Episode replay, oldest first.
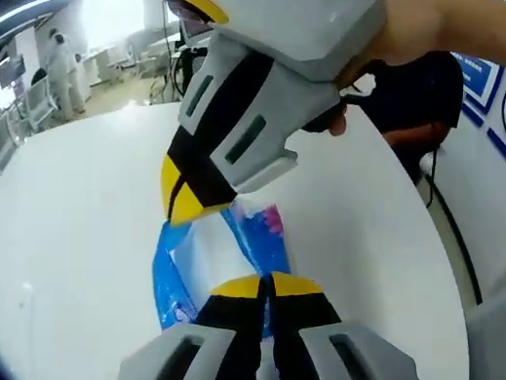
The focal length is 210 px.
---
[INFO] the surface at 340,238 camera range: 202 millimetres
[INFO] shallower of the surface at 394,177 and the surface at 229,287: the surface at 229,287
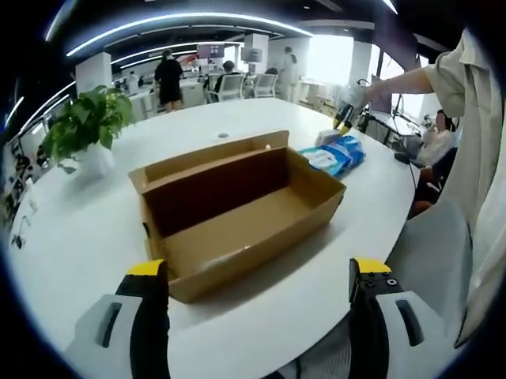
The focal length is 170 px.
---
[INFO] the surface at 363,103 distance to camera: 398 millimetres
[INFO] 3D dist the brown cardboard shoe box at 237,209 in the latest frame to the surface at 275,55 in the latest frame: 6557 millimetres
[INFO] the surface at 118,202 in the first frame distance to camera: 231 millimetres
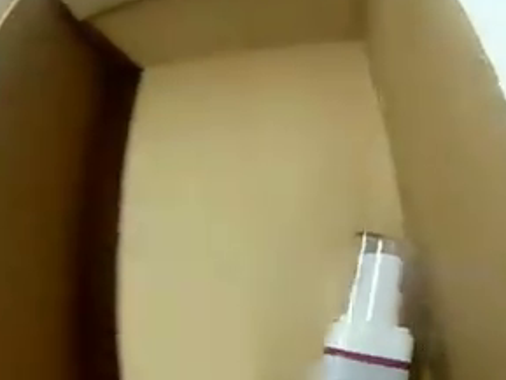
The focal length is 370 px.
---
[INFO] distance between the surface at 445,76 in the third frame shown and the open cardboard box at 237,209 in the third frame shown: 97 millimetres
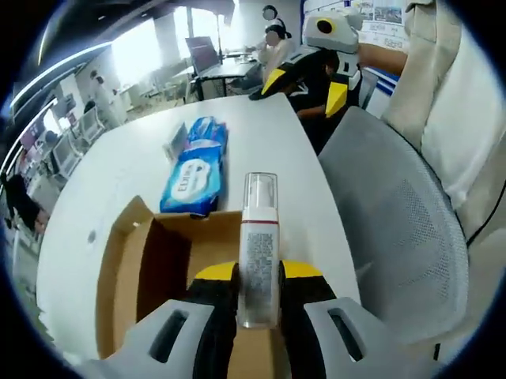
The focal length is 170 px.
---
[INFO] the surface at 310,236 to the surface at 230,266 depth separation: 163 millimetres
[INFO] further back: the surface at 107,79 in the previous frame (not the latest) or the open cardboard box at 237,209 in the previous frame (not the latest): the surface at 107,79 in the previous frame (not the latest)
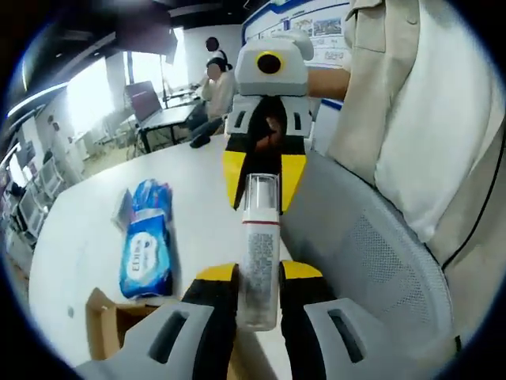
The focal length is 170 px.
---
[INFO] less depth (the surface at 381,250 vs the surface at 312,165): the surface at 381,250
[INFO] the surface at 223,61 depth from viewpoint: 1528 millimetres
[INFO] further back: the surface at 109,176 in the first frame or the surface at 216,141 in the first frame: the surface at 109,176 in the first frame
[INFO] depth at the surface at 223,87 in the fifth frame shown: 1545 millimetres
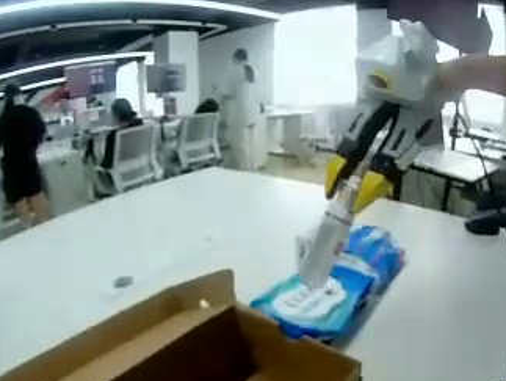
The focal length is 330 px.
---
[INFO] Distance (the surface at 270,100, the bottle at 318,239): 5692 millimetres
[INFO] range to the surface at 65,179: 2742 millimetres
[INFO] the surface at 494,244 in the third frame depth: 68 millimetres
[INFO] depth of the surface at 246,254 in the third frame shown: 146 millimetres
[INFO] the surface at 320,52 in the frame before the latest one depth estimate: 1354 millimetres
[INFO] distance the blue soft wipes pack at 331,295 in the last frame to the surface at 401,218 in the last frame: 434 millimetres
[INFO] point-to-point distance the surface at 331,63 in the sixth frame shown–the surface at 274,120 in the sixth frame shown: 1360 millimetres
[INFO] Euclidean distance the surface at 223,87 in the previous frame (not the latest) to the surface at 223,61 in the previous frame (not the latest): 417 millimetres
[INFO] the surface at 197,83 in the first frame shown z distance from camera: 104 millimetres
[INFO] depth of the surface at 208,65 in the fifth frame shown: 1487 millimetres
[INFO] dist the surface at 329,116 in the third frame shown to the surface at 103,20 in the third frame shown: 125 millimetres
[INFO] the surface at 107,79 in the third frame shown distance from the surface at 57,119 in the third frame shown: 52 millimetres
